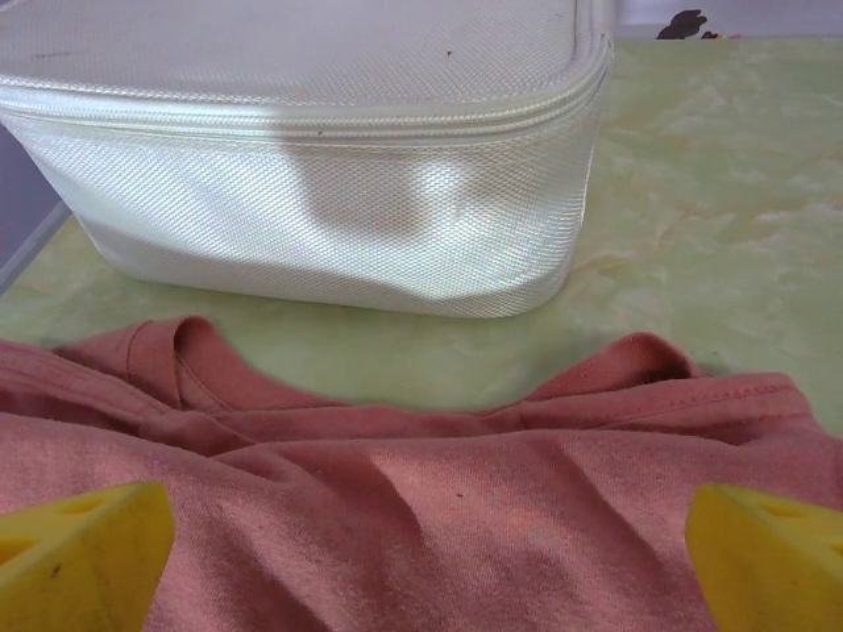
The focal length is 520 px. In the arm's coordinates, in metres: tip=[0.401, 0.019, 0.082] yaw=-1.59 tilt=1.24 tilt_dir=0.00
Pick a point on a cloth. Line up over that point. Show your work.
Cloth: at (531, 514)
Where the gripper would land: (436, 549)
Error right in the image ≈ 0.023 m
Error up in the image ≈ 0.005 m
Image right, in the arm's axes = (cos(yaw), sin(yaw)) = (cos(-1.59), sin(-1.59)) = (-0.019, -1.000)
Image up, in the arm's axes = (-sin(yaw), cos(yaw)) = (1.000, -0.019)
Move = error right * image right + error up * image up = 0.023 * (-0.019, -1.000) + 0.005 * (1.000, -0.019) = (0.005, -0.023) m
New position = tip + move = (0.401, 0.019) + (0.005, -0.023) = (0.406, -0.004) m
Distance to move = sqrt(0.005^2 + (-0.023)^2) = 0.024 m
Lined up already (within 0.02 m)? 0.024 >= 0.02, so no
